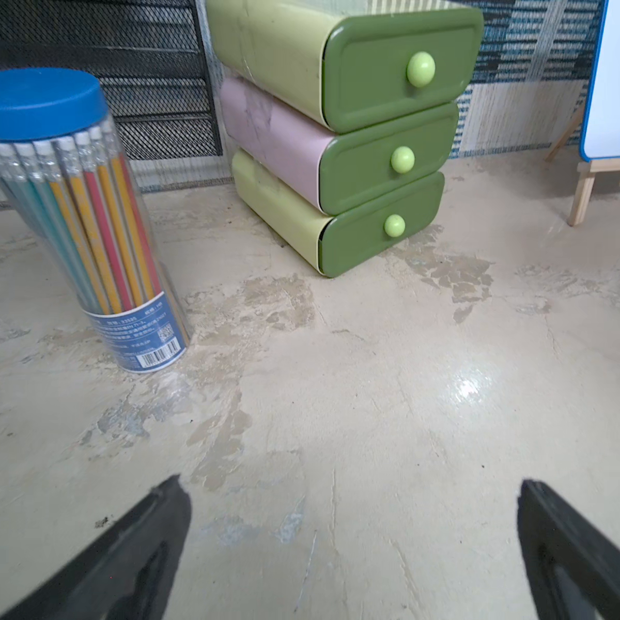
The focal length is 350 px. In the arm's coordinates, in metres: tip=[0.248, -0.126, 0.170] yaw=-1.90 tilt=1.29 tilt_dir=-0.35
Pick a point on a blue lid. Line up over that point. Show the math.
Blue lid: at (16, 104)
Going straight down, the gripper lands at: (343, 602)
Error right in the picture ≈ -0.165 m
Error up in the picture ≈ 0.149 m
Picture right, in the arm's axes = (cos(yaw), sin(yaw)) = (cos(-1.90), sin(-1.90)) = (-0.323, -0.946)
Picture up, in the arm's axes = (-sin(yaw), cos(yaw)) = (0.946, -0.323)
Move = error right × picture right + error up × picture up = -0.165 × (-0.323, -0.946) + 0.149 × (0.946, -0.323) = (0.194, 0.108) m
New position = tip + move = (0.248, -0.126) + (0.194, 0.108) = (0.442, -0.018) m
Distance to move = √(0.194² + 0.108²) = 0.222 m
Lined up already (within 0.02 m)? 0.222 ≥ 0.02, so no
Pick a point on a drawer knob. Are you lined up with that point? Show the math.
Drawer knob: at (422, 63)
Going straight down, the gripper lands at: (343, 602)
Error right in the picture ≈ 0.053 m
Error up in the picture ≈ 0.293 m
Picture right, in the arm's axes = (cos(yaw), sin(yaw)) = (cos(-1.90), sin(-1.90)) = (-0.323, -0.946)
Picture up, in the arm's axes = (-sin(yaw), cos(yaw)) = (0.946, -0.323)
Move = error right × picture right + error up × picture up = 0.053 × (-0.323, -0.946) + 0.293 × (0.946, -0.323) = (0.260, -0.145) m
New position = tip + move = (0.248, -0.126) + (0.260, -0.145) = (0.508, -0.271) m
Distance to move = √(0.260² + (-0.145)²) = 0.298 m
Lined up (within 0.02 m)? 0.298 ≥ 0.02, so no
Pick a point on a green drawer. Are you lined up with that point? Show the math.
Green drawer: at (357, 175)
Going straight down, the gripper lands at: (343, 602)
Error right in the picture ≈ 0.004 m
Error up in the picture ≈ 0.272 m
Picture right, in the arm's axes = (cos(yaw), sin(yaw)) = (cos(-1.90), sin(-1.90)) = (-0.323, -0.946)
Picture up, in the arm's axes = (-sin(yaw), cos(yaw)) = (0.946, -0.323)
Move = error right × picture right + error up × picture up = 0.004 × (-0.323, -0.946) + 0.272 × (0.946, -0.323) = (0.256, -0.092) m
New position = tip + move = (0.248, -0.126) + (0.256, -0.092) = (0.504, -0.218) m
Distance to move = √(0.256² + (-0.092)²) = 0.272 m
Lined up (within 0.02 m)? 0.272 ≥ 0.02, so no
